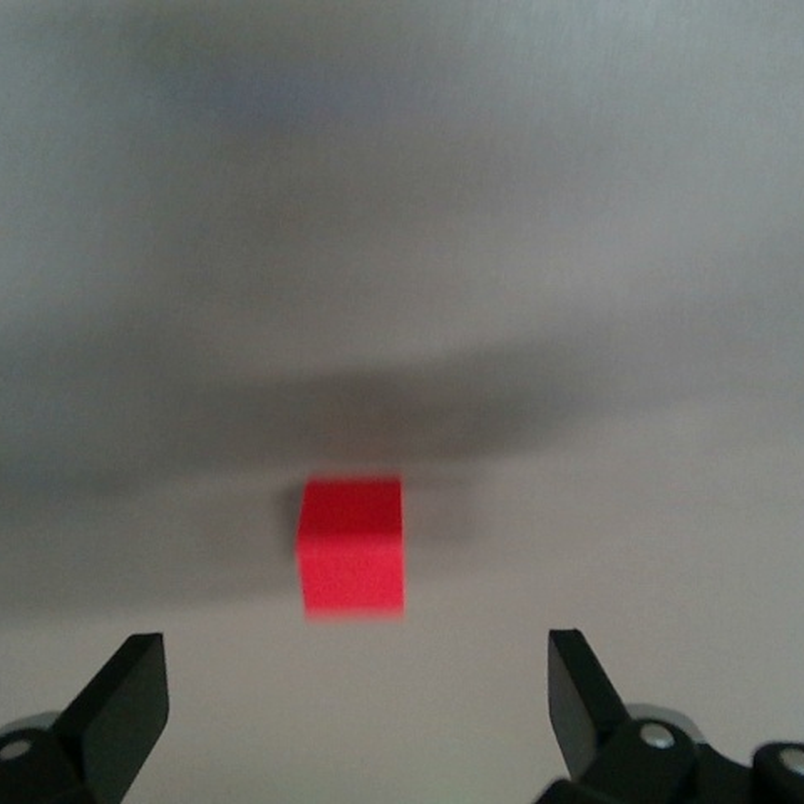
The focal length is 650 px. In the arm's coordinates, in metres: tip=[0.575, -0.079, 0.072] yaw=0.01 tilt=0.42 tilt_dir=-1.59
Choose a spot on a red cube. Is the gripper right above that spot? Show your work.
Red cube: pixel (350, 531)
Where the gripper would land: (370, 453)
Gap right in the image ≈ -0.006 m
Gap up in the image ≈ -0.015 m
Image right, in the arm's axes = (cos(yaw), sin(yaw)) = (cos(0.01), sin(0.01)) = (1.000, 0.010)
Image up, in the arm's axes = (-sin(yaw), cos(yaw)) = (-0.010, 1.000)
Move = gap right * image right + gap up * image up = -0.006 * (1.000, 0.010) + (-0.015) * (-0.010, 1.000) = (-0.006, -0.015) m
New position = tip + move = (0.575, -0.079) + (-0.006, -0.015) = (0.569, -0.094) m
Distance to move = sqrt((-0.006)^2 + (-0.015)^2) = 0.016 m
Lined up (within 0.02 m)? 0.016 < 0.02, so yes
